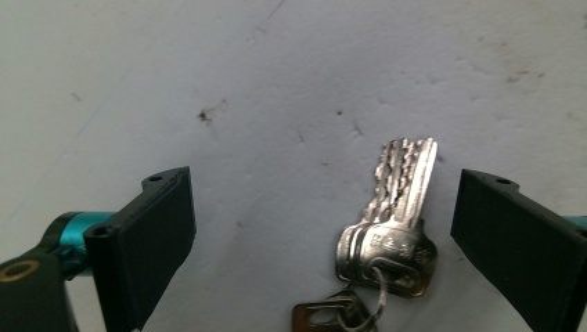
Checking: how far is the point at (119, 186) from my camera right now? Roughly 120 mm.
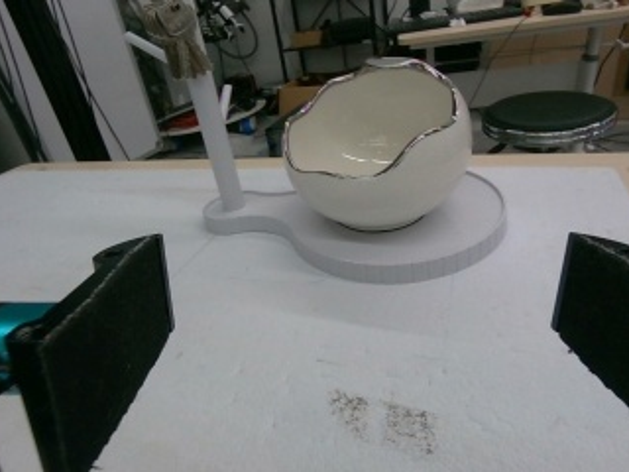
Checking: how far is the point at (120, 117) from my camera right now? Roughly 2442 mm.
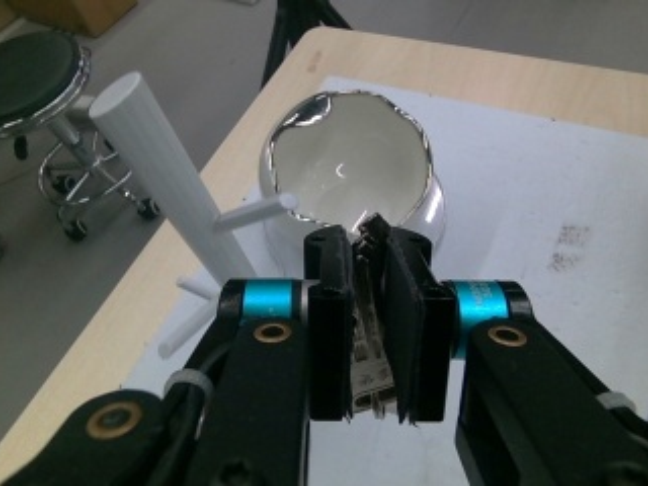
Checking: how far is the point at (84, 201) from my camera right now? Roughly 1187 mm.
